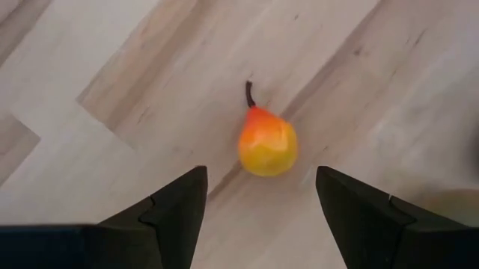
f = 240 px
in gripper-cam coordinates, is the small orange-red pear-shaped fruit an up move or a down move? Up.
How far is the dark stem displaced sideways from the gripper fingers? Left: 0.5 cm.
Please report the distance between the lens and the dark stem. Around 13.6 cm.
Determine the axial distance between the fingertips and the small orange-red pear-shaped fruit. Around 0.8 cm.
